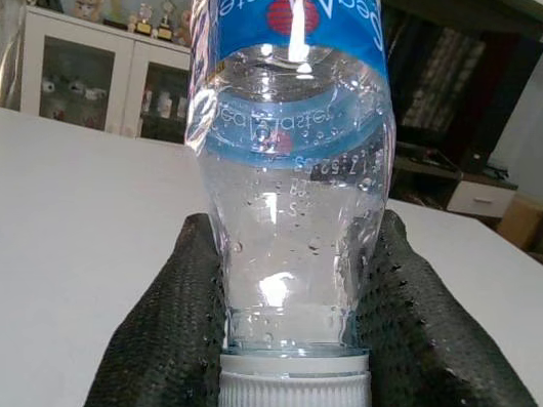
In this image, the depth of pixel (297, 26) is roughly 86 millimetres.
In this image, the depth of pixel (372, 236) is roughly 85 millimetres.
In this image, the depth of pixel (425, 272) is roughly 76 millimetres.
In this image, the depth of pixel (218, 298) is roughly 75 millimetres.
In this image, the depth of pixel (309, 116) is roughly 86 millimetres.
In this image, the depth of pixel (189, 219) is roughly 96 millimetres.
